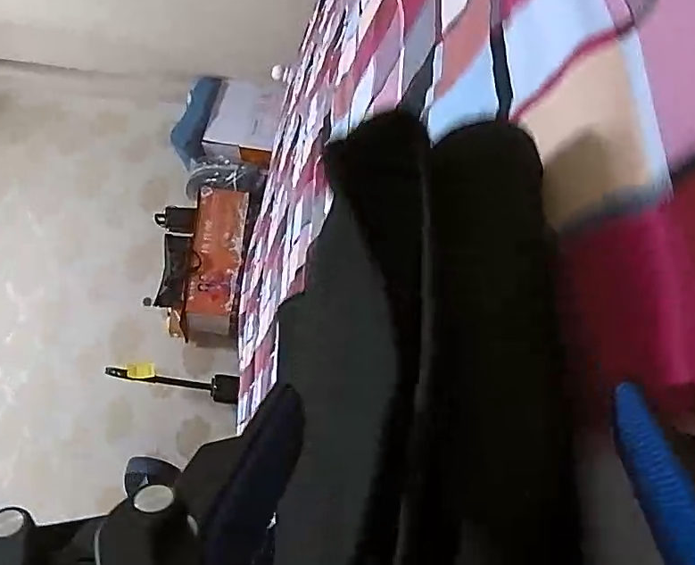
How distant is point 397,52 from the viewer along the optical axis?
374 millimetres

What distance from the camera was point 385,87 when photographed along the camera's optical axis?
1.261 ft

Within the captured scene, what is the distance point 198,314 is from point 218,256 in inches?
9.16

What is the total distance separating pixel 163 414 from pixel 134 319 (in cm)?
41.7

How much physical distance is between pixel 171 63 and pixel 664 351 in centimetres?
222.1

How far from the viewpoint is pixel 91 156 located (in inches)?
91.96

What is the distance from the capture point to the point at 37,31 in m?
1.750

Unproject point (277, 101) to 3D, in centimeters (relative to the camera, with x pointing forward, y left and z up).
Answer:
(212.9, 29.9, 71.7)

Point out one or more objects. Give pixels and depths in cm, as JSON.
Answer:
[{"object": "orange box", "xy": [217, 258], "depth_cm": 208.6}]

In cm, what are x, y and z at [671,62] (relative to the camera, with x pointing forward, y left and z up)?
(10.8, -7.6, 5.4)

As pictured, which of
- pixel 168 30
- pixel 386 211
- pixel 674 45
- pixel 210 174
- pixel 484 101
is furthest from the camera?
pixel 210 174

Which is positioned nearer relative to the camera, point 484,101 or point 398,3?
point 484,101

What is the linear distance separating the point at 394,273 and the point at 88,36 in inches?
84.88

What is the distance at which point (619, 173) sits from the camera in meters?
0.126

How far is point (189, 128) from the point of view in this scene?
2084 mm

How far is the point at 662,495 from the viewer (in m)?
0.076

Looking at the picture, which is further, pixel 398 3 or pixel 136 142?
pixel 136 142

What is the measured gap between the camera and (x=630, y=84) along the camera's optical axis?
0.405 feet
